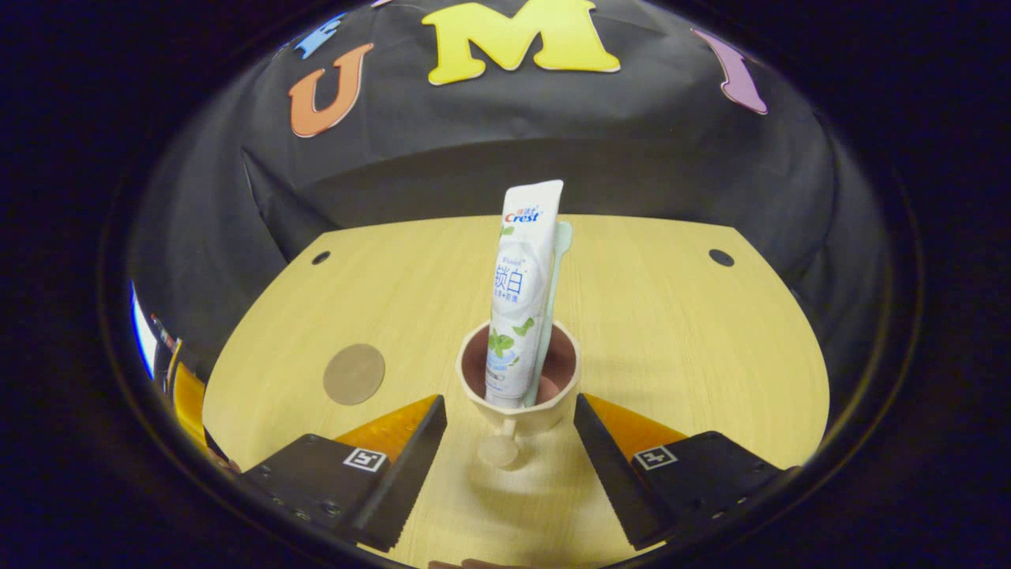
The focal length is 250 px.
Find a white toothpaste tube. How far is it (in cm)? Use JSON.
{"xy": [517, 300], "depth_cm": 11.9}
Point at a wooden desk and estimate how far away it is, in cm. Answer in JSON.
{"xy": [648, 315], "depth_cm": 26.1}
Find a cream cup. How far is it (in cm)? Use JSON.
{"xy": [539, 417], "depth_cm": 13.0}
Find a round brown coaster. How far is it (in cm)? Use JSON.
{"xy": [353, 373], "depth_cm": 23.8}
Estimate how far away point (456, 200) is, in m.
0.47
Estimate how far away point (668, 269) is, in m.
0.32
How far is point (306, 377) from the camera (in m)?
0.23
